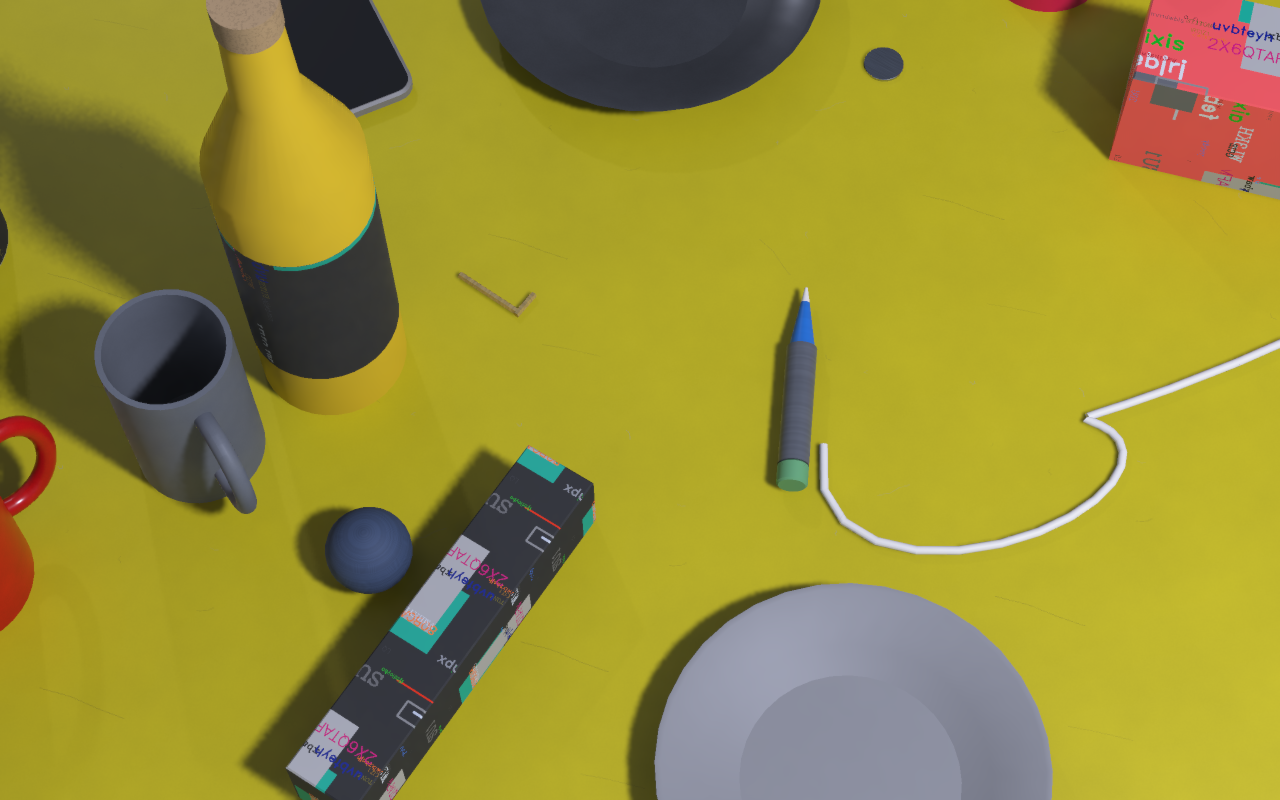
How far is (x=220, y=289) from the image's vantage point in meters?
1.256

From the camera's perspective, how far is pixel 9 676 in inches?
45.53

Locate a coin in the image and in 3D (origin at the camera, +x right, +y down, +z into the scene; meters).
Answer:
[883, 64], at (0.136, -0.187, 1.316)

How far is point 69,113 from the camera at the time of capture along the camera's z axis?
130.9cm

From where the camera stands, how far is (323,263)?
3.580ft

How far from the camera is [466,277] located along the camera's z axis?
49.37 inches

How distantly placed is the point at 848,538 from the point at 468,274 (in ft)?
0.820

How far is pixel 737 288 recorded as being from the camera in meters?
1.253

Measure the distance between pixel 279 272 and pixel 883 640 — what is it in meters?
0.339

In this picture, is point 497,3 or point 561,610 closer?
point 561,610

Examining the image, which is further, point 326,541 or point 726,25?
point 726,25

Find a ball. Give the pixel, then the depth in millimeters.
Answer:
(368, 550), 1141 millimeters

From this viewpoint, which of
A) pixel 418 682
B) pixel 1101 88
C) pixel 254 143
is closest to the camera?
pixel 254 143

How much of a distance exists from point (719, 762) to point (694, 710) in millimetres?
27

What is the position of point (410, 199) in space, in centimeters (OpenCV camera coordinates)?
(-12.4, -10.9, 128.1)

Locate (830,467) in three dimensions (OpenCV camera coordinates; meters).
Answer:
(0.097, 0.034, 1.204)

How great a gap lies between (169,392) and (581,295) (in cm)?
22.0

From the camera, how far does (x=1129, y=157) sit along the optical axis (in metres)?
1.280

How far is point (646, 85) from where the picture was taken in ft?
4.264
